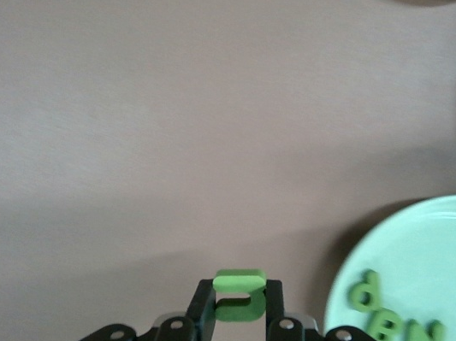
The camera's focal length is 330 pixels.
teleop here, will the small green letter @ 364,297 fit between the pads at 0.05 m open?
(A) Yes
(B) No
A
